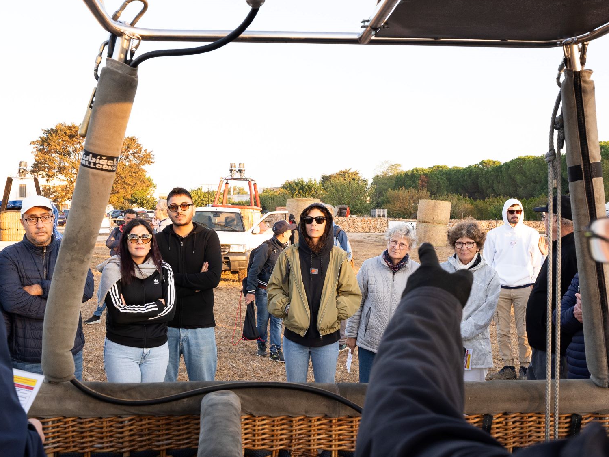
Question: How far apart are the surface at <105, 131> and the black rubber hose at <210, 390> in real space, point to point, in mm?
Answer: 916 mm.

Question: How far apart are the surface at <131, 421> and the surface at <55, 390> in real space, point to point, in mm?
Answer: 270 mm.

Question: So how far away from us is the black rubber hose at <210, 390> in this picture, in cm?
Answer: 267.8 cm.

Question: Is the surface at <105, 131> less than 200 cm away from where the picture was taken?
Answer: Nope.

